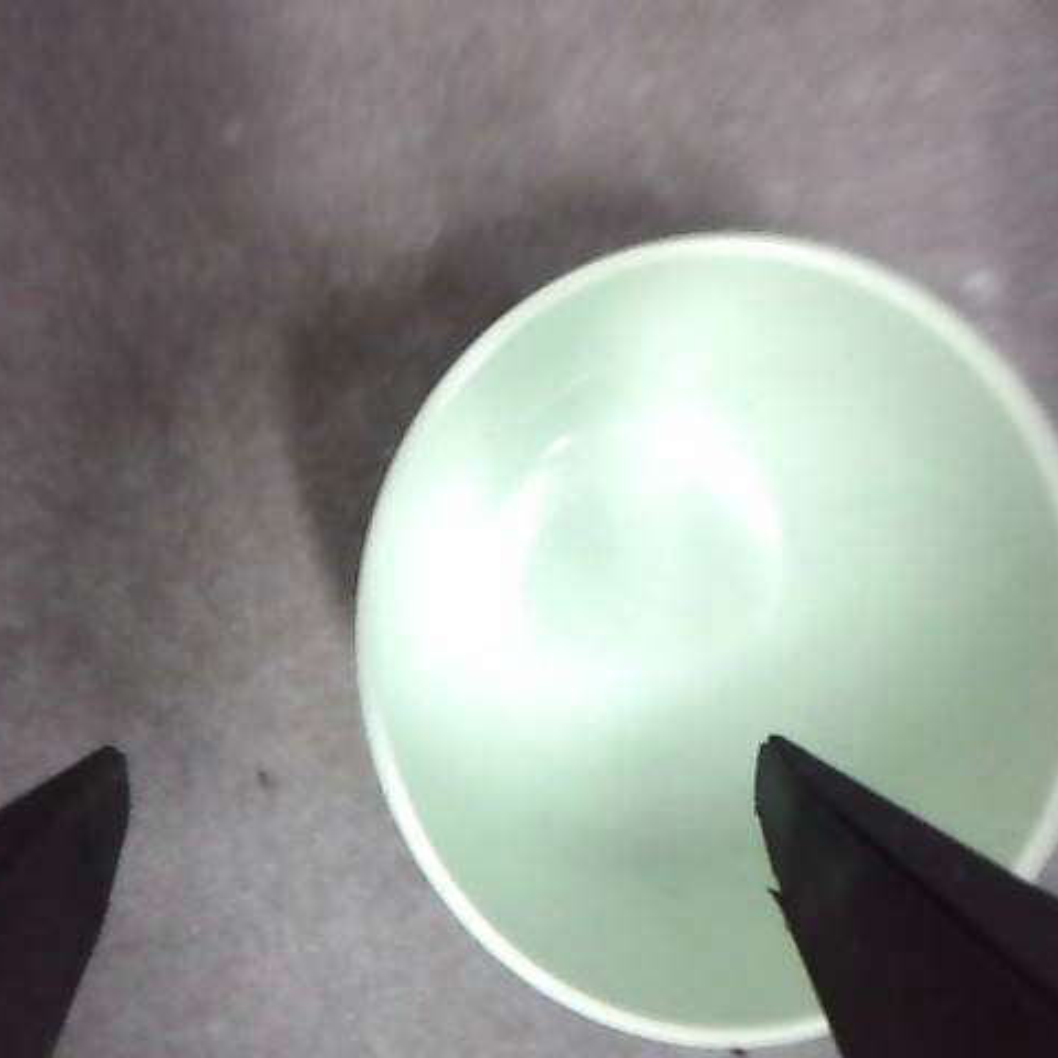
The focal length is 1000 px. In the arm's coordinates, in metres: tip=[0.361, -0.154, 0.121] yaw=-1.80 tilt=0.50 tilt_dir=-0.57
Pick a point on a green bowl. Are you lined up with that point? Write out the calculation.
Green bowl: at (726, 640)
Going straight down, the gripper lands at: (407, 738)
Gap right in the image ~ 0.076 m
Gap up in the image ~ 0.016 m
Image right, in the arm's axes = (cos(yaw), sin(yaw)) = (cos(-1.80), sin(-1.80)) = (-0.227, -0.974)
Image up, in the arm's axes = (-sin(yaw), cos(yaw)) = (0.974, -0.227)
Move = gap right * image right + gap up * image up = 0.076 * (-0.227, -0.974) + 0.016 * (0.974, -0.227) = (-0.002, -0.078) m
Target = tip + move = (0.361, -0.154) + (-0.002, -0.078) = (0.359, -0.232) m
Length of the move = sqrt((-0.002)**2 + (-0.078)**2) = 0.078 m
Lined up (within 0.02 m)? 0.078 >= 0.02, so no
